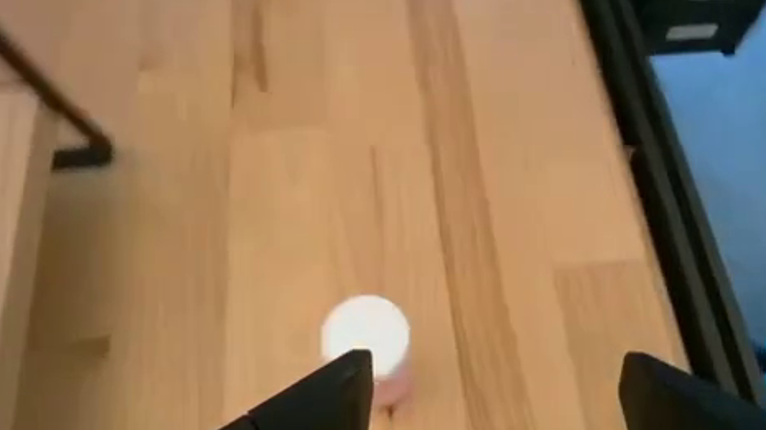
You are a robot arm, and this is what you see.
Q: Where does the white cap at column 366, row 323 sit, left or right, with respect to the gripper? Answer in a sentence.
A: With the gripper as reference, the white cap at column 366, row 323 sits to the left.
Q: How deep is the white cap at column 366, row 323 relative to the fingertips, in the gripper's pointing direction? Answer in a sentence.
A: In the pointing direction, the distance still to close between the jaws and the white cap at column 366, row 323 is 0.053 meters.
